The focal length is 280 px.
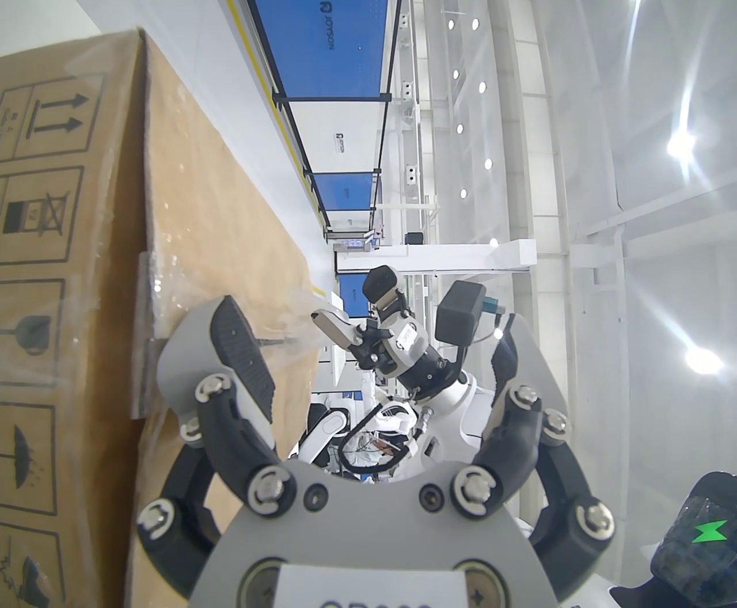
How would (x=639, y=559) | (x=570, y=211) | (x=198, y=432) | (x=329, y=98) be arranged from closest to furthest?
1. (x=198, y=432)
2. (x=329, y=98)
3. (x=639, y=559)
4. (x=570, y=211)

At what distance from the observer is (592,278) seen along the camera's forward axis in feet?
14.59

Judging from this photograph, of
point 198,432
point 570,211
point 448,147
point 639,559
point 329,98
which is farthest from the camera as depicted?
point 448,147

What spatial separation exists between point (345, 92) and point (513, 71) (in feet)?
15.77

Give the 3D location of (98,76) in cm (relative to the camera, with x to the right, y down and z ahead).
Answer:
(-9.9, -8.1, 8.6)

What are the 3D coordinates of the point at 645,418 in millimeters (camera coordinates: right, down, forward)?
(3683, 1551, 3455)

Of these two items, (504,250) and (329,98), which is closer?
(329,98)

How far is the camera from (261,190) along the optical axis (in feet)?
7.65

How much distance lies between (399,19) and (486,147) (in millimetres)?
4864

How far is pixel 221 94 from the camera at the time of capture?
1.59 m

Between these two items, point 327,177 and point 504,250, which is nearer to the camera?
point 327,177

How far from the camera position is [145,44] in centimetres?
9.2

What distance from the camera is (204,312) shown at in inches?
3.93

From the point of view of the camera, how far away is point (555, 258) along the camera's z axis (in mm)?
5117

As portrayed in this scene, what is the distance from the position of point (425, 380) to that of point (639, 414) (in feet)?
16.71

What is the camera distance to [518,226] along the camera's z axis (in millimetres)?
5635

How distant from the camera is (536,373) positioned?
8.9 cm

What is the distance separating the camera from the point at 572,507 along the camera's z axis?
0.06m

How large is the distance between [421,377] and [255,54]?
2.86 m

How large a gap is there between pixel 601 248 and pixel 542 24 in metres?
4.64

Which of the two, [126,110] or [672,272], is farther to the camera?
[672,272]

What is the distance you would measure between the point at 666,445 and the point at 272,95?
6.02 metres

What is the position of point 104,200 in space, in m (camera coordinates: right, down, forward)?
(-0.087, -0.033, 0.083)
